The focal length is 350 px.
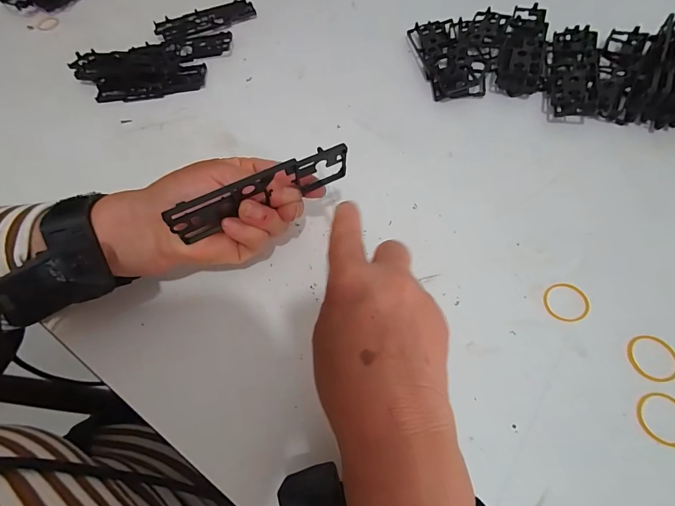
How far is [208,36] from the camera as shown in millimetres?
437

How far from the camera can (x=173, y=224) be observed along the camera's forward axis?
0.210 m

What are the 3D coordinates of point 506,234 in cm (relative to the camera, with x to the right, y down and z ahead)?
(13.8, -1.5, 28.2)

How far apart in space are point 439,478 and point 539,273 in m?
0.183

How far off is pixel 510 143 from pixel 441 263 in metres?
0.148

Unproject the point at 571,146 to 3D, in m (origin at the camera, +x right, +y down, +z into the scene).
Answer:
(0.218, -0.099, 0.322)

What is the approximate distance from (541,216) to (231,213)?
24.7cm

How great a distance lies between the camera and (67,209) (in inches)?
9.19

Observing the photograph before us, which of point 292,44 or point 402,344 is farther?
point 292,44

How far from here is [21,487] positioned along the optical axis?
0.184m

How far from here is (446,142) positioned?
0.337 metres

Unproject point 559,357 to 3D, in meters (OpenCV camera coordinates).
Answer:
(0.151, 0.071, 0.233)

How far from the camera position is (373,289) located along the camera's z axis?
0.565 ft

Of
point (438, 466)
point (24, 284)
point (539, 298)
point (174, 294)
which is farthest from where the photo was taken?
point (174, 294)

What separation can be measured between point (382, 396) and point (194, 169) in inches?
7.45

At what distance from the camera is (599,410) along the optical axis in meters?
0.217

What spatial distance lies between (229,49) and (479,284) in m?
0.394

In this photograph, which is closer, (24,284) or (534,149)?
(24,284)

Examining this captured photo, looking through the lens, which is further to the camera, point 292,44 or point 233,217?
point 292,44

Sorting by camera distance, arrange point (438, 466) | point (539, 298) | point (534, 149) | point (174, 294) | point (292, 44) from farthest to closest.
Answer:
1. point (292, 44)
2. point (534, 149)
3. point (174, 294)
4. point (539, 298)
5. point (438, 466)

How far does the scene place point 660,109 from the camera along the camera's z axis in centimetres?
30.6

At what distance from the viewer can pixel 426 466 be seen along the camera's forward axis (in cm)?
14.3

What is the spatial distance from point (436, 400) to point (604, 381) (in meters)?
0.145
